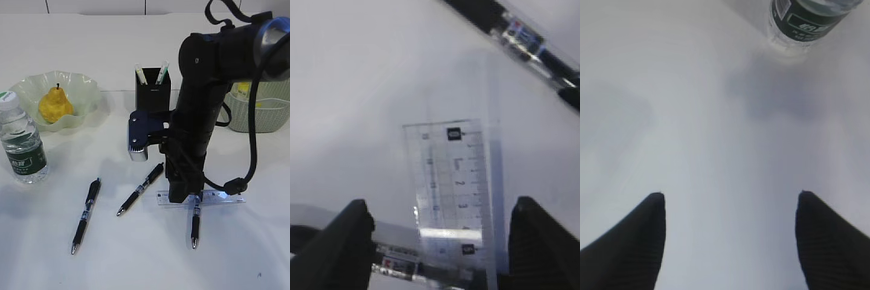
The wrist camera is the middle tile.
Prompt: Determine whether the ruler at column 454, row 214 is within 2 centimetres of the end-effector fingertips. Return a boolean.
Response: false

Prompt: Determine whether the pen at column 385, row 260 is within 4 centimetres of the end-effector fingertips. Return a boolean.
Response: false

